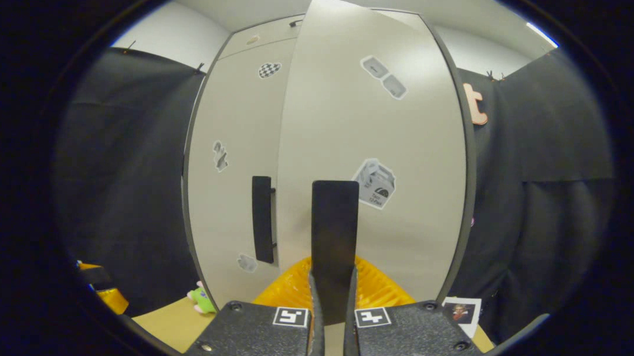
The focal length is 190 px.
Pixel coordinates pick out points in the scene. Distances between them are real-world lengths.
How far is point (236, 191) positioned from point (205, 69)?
119.9cm

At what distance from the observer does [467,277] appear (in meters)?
0.59

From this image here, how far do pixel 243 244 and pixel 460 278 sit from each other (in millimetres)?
1004

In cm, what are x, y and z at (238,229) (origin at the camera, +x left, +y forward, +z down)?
(13.9, 30.0, 10.1)

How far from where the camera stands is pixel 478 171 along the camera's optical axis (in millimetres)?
610

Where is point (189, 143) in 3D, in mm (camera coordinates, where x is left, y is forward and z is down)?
(276, 329, -85)

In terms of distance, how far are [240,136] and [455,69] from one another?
39.9cm

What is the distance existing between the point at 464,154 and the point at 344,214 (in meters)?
0.21

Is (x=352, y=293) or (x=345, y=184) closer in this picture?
(x=352, y=293)

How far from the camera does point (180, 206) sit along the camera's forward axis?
0.79 metres

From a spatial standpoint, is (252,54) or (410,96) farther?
(252,54)

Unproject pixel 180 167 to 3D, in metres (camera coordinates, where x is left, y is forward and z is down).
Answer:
(0.732, 0.811, -0.070)

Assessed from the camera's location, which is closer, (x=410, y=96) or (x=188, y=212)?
(x=410, y=96)

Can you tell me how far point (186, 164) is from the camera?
0.33 meters

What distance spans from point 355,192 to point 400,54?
23.4 centimetres

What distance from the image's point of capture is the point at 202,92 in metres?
0.33

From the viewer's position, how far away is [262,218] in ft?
0.83

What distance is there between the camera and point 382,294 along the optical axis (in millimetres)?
75

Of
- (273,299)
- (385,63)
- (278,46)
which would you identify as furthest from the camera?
(278,46)

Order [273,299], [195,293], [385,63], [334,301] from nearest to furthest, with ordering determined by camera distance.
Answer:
[273,299] → [334,301] → [385,63] → [195,293]

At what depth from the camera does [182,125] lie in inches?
31.84

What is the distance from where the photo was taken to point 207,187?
1.036ft

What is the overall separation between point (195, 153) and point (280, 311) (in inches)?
14.79
